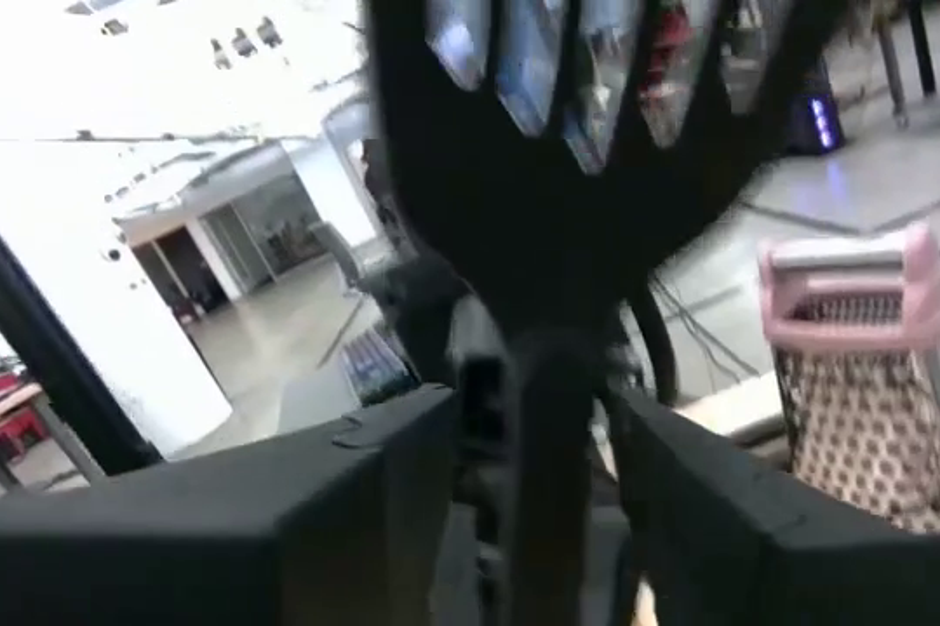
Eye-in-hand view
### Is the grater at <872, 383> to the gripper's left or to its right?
Right.

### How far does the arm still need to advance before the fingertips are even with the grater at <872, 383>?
0.260 metres.

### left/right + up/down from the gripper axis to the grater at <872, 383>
Right: 0.266 metres, down: 0.130 metres.

